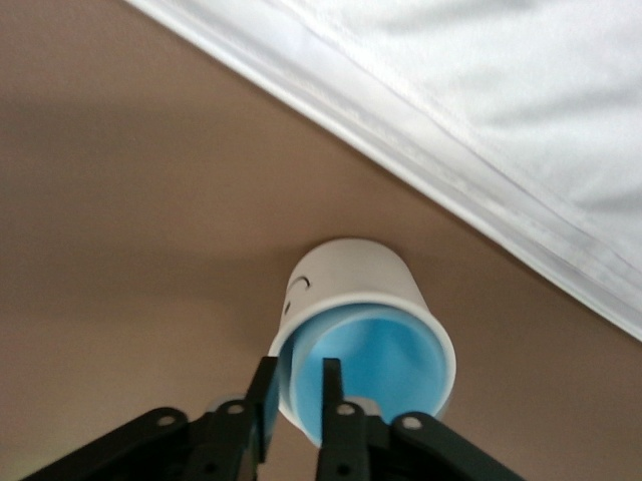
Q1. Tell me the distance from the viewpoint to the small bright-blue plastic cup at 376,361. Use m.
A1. 0.247 m.

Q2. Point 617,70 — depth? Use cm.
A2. 21.5 cm.

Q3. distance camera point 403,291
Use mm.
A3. 200 mm.

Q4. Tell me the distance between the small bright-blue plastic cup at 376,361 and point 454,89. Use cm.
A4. 16.9 cm.

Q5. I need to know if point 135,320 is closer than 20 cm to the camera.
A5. No.

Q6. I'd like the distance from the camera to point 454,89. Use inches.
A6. 8.6 in.

